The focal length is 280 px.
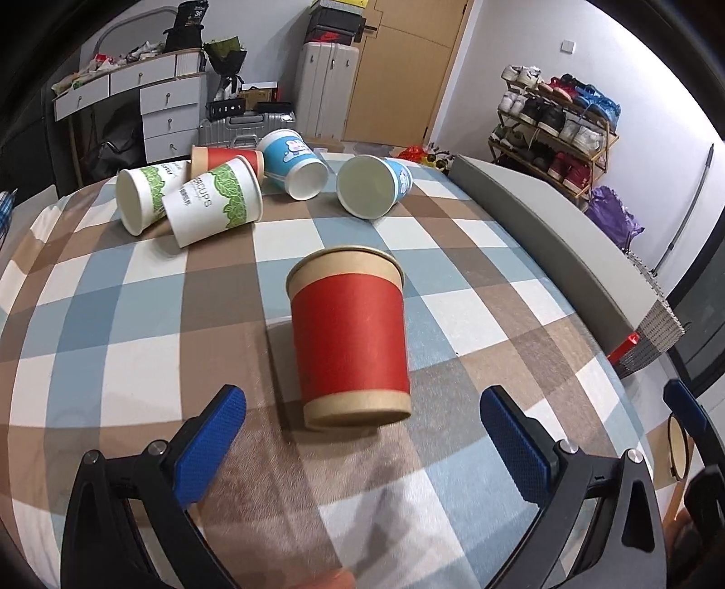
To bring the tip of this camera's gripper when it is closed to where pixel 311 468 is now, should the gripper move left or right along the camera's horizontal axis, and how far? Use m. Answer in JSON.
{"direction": "left", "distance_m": 0.027}

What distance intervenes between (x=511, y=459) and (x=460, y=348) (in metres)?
0.133

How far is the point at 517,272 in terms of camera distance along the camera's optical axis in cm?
30.4

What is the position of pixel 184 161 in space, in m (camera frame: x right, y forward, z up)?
(-0.197, 0.230, 0.164)

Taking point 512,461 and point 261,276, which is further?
point 261,276

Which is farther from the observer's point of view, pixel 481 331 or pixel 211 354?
pixel 481 331

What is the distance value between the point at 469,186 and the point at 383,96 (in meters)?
1.827

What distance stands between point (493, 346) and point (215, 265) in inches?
9.54

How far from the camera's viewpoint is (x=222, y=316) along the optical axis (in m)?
0.179

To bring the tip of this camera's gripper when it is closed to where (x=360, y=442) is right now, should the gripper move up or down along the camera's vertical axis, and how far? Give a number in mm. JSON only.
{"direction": "down", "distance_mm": 40}

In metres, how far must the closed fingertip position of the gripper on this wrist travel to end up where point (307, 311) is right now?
0.044

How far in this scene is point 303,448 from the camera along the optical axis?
0.444ft

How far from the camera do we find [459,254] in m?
0.296

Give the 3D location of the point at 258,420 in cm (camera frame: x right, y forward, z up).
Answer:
(-5.9, 14.0, -6.2)

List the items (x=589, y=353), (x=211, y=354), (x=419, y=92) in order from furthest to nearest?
(x=419, y=92)
(x=589, y=353)
(x=211, y=354)

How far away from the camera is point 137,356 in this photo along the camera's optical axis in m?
0.140

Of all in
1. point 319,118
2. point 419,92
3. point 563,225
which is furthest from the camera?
point 419,92

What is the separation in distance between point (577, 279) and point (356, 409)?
0.341m

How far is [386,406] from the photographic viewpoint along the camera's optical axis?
4.35 inches

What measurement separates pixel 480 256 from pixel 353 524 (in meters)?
0.296

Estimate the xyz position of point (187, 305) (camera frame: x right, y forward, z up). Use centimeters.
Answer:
(-12.9, 17.7, 0.4)

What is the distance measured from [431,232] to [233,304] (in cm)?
23.3

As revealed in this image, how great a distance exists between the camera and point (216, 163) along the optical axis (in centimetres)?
22.6

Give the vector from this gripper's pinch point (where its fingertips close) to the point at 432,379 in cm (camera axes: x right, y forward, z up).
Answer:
(4.8, 5.2, -1.3)

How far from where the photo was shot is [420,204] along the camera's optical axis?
362 millimetres

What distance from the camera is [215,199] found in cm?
19.4

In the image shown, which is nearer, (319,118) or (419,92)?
(319,118)
